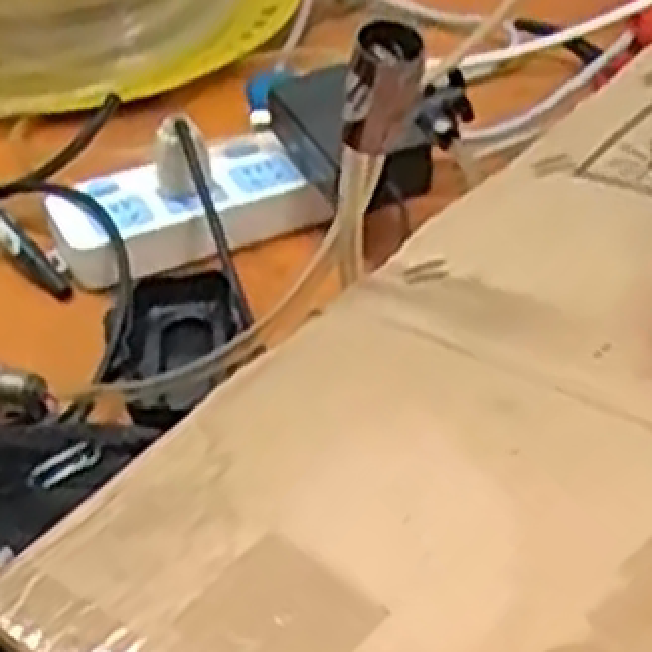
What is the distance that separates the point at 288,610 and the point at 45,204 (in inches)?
17.87

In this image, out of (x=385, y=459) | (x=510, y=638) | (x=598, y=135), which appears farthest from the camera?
(x=598, y=135)

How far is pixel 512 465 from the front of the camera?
0.364 m

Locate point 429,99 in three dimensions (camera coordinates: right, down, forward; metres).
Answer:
(0.056, -0.123, 0.754)

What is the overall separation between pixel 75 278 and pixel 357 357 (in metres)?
0.341

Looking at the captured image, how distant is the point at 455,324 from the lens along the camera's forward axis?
0.421 metres

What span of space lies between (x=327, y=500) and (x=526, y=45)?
585 mm

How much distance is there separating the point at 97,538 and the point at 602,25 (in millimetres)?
598

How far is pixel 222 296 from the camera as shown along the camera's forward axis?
0.681 meters

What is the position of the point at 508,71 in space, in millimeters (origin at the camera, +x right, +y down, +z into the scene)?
(115, -162, 887)

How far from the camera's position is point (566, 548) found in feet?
1.109

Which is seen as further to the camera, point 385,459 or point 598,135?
point 598,135

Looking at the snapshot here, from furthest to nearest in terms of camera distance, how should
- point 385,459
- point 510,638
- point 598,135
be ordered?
point 598,135 → point 385,459 → point 510,638

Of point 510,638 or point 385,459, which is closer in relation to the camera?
point 510,638

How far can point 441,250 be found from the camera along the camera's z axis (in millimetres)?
470

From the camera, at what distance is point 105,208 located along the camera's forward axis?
2.450ft

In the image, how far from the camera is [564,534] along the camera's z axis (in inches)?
13.45

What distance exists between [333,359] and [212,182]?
33.0cm

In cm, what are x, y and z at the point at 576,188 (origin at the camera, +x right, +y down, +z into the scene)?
(8.7, -4.8, 48.4)

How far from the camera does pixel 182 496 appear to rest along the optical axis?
1.228ft

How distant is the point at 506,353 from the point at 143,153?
0.444 meters

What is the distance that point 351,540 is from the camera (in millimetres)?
347
